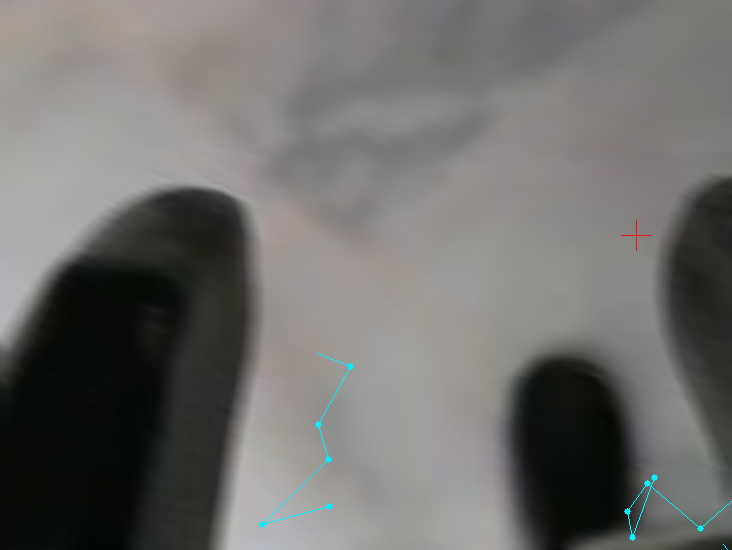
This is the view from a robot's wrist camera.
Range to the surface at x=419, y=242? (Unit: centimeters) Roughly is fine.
about 70 cm
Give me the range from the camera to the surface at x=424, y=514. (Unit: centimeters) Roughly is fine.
about 69 cm
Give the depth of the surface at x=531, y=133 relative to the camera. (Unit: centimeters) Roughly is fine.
about 70 cm
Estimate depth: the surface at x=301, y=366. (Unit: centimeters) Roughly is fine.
about 70 cm
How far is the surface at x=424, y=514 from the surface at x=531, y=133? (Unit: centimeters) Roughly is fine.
about 24 cm
